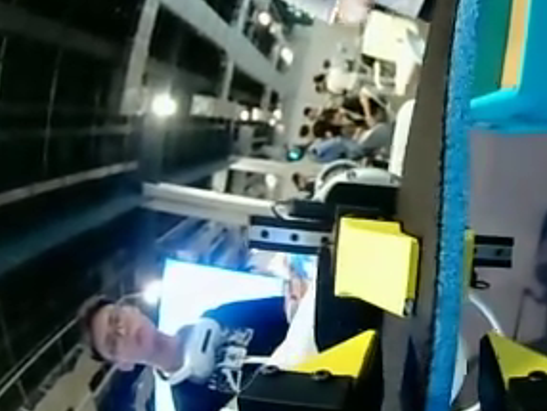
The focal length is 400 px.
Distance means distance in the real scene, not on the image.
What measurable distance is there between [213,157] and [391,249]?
24.353 ft

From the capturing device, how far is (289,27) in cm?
691.2

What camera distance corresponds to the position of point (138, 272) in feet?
21.60

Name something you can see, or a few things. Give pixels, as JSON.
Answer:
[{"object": "insole", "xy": [463, 62]}]

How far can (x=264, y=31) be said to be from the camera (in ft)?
23.32

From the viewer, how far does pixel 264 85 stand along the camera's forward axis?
7291 millimetres

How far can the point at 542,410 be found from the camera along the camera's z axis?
0.193ft

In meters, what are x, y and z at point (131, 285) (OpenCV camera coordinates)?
(-2.521, 1.313, 6.512)

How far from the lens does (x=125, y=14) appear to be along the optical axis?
16.868 ft

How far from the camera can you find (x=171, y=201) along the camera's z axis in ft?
20.37

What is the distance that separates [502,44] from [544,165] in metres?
0.29

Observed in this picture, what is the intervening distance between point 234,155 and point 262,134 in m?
0.65

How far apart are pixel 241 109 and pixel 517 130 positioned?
23.326ft

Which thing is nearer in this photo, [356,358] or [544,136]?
[356,358]

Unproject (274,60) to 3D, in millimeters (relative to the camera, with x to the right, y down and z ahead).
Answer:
(-106, -2626, 7151)

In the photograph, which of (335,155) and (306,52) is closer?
(335,155)

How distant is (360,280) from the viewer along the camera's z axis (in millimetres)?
129

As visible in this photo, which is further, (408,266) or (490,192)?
(490,192)
